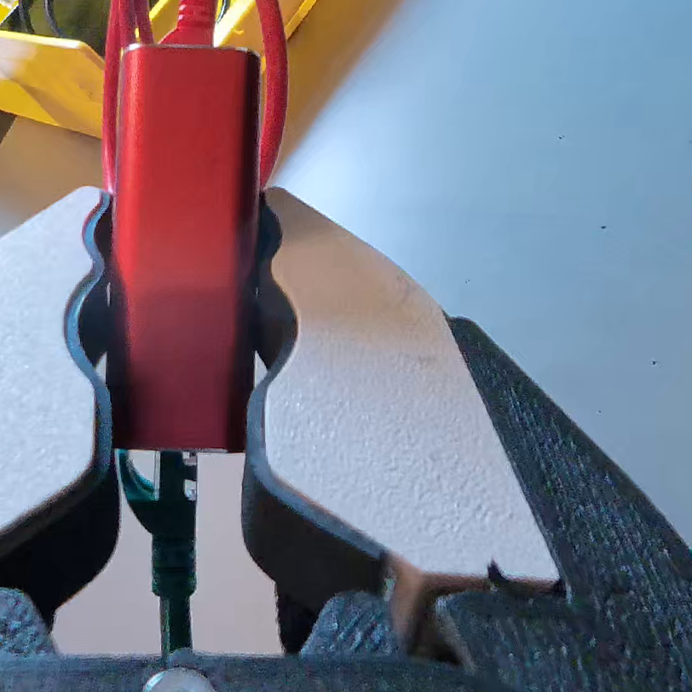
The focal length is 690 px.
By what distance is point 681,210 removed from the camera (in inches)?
10.66

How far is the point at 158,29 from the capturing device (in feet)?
1.18

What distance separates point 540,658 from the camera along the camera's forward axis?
0.07 m

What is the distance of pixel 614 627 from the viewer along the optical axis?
71 millimetres

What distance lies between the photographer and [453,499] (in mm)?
78
